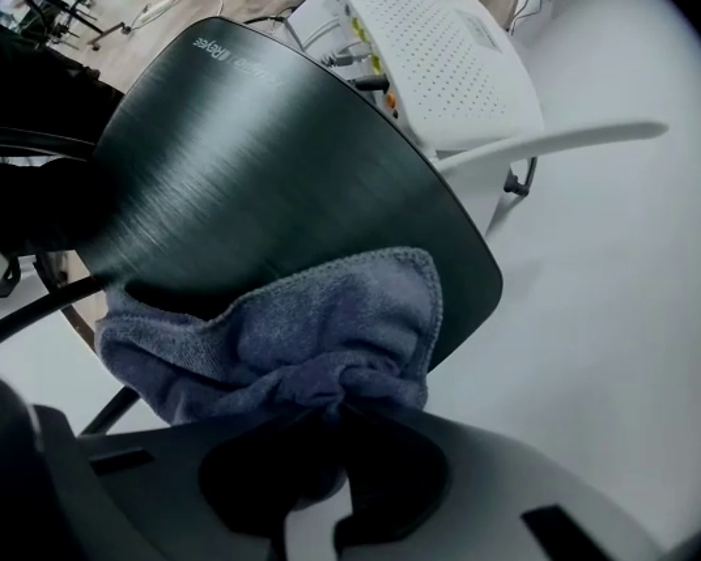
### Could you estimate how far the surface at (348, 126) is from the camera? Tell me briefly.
From where the picture was taken, the surface at (348, 126) is about 2.9 inches away.

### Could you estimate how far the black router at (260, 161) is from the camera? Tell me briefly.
From where the picture was taken, the black router at (260, 161) is about 2.8 inches away.

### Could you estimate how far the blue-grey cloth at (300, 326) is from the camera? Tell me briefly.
From where the picture was taken, the blue-grey cloth at (300, 326) is about 3.8 inches away.

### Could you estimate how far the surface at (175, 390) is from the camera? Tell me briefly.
From where the picture was taken, the surface at (175, 390) is about 3.2 inches away.

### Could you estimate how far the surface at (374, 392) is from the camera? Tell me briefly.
From where the picture was taken, the surface at (374, 392) is about 3.6 inches away.

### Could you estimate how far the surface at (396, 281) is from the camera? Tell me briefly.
From where the picture was taken, the surface at (396, 281) is about 4.0 inches away.

